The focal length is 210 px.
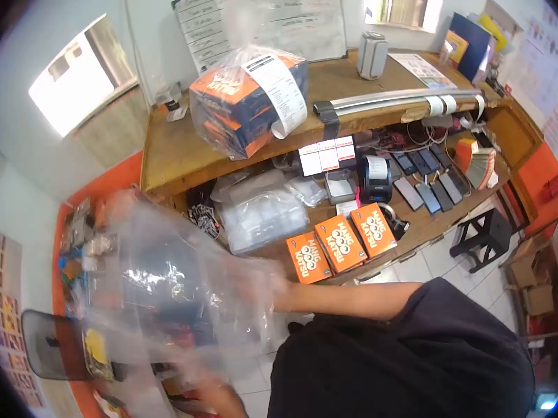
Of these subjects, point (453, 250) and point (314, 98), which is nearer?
point (314, 98)

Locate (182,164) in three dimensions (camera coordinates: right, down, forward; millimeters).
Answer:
(-257, -118, 518)

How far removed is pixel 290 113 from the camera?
41.9cm

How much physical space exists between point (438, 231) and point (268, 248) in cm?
74.3

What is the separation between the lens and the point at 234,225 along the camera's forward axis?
33.63 inches

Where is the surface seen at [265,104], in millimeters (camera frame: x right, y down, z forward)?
(-31, -216, 403)

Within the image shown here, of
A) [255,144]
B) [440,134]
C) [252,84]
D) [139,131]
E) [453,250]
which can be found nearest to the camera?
[252,84]

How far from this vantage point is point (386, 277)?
148.0cm

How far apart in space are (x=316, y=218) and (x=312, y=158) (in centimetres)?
24.3

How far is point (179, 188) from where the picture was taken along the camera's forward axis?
53.9 centimetres

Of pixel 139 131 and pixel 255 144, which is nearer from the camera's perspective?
pixel 255 144

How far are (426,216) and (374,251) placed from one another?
363 millimetres

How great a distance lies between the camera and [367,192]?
0.801m

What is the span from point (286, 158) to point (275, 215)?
0.755ft

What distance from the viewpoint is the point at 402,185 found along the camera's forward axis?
0.842 metres

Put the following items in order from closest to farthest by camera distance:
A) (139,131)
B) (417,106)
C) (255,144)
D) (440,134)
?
(255,144)
(417,106)
(139,131)
(440,134)

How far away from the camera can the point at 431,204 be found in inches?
30.57

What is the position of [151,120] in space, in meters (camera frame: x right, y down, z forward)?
(-0.474, -0.323, 0.636)

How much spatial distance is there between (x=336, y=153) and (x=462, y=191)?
70.5 centimetres

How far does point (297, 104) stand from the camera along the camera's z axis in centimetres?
41.9

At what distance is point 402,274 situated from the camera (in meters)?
1.431

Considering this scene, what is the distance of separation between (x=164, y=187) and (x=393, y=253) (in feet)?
2.623

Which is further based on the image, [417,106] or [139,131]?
[139,131]
